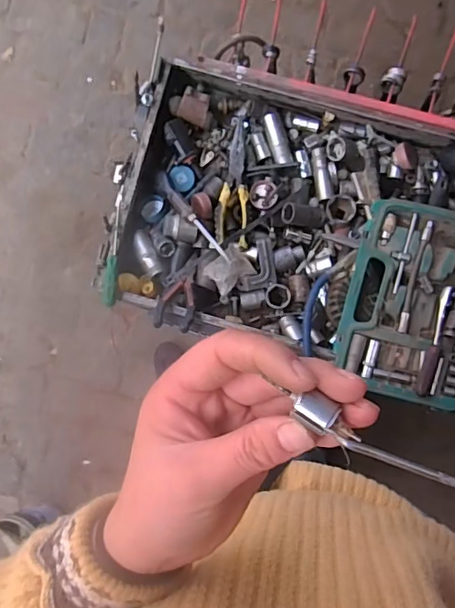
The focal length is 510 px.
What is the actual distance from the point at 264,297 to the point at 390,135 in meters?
0.29

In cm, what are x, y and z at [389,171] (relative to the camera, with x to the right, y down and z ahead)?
(23.7, -18.1, 75.2)

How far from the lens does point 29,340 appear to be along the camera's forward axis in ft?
4.98

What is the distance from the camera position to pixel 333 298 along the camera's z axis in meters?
0.69

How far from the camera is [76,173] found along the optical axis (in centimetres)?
157.4

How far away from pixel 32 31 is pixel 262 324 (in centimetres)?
134.5

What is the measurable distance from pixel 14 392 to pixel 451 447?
1.23m

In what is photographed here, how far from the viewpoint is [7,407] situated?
1.48 metres

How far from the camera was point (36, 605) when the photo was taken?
0.25 metres

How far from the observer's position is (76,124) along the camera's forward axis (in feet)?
5.21

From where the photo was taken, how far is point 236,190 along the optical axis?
2.478 feet

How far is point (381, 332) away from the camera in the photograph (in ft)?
2.16

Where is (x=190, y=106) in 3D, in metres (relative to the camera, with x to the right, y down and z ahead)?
(-0.047, -0.270, 0.775)

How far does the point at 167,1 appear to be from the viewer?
1580 mm

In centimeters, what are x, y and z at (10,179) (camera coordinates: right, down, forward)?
(-61.6, -33.6, 158.3)
